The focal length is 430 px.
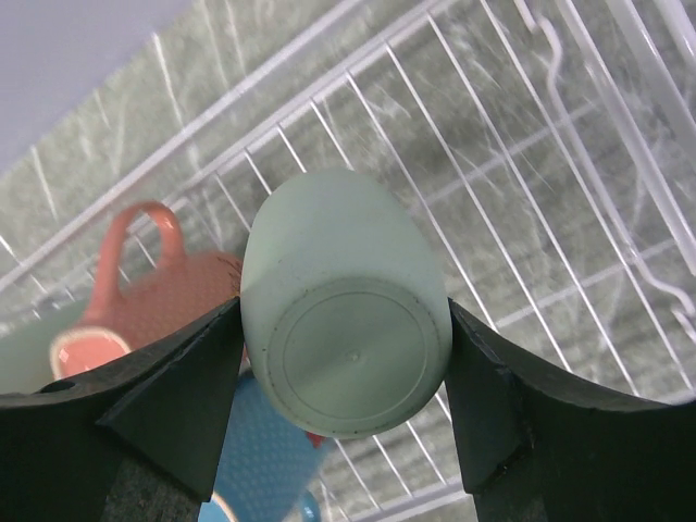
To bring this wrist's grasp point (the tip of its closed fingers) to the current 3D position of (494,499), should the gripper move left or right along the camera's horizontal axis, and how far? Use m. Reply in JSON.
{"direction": "right", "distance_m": 0.035}

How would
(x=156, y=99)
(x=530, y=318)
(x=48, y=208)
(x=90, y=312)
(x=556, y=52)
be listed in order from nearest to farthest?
(x=90, y=312), (x=556, y=52), (x=530, y=318), (x=156, y=99), (x=48, y=208)

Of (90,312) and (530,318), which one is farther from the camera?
(530,318)

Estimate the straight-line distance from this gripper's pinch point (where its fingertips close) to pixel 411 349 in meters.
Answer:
0.043

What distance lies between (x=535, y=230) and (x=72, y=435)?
10.78 inches

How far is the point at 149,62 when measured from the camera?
317mm

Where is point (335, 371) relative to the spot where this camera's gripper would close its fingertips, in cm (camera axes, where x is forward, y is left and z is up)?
(-3.7, 0.0, -1.1)

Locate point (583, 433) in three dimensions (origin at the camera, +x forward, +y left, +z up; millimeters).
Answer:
(54, -29, -22)

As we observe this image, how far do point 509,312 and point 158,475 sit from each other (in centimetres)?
25.4

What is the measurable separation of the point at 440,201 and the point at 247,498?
20.7 centimetres

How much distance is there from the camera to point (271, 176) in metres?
0.313

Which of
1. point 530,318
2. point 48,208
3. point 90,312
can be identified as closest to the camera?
point 90,312

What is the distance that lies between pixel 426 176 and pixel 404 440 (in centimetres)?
20.3

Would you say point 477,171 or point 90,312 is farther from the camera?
point 477,171

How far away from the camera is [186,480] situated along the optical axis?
0.329 ft

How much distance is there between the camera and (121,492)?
0.074 meters

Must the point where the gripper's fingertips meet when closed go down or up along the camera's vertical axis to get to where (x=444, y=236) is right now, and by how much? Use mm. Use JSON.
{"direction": "up", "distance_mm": 34}

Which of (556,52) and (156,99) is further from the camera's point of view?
(156,99)

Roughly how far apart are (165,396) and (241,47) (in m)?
0.277

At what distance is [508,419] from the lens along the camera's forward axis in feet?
0.265

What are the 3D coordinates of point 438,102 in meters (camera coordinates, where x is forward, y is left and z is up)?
(0.277, -0.054, 0.101)

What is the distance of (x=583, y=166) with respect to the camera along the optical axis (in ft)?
0.871

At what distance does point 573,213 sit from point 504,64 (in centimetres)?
10.4

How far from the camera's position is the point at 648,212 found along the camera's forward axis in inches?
10.33

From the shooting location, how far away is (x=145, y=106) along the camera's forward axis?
1.066ft

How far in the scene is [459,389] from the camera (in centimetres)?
12.1

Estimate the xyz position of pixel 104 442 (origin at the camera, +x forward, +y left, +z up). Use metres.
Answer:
(0.069, 0.041, -0.030)
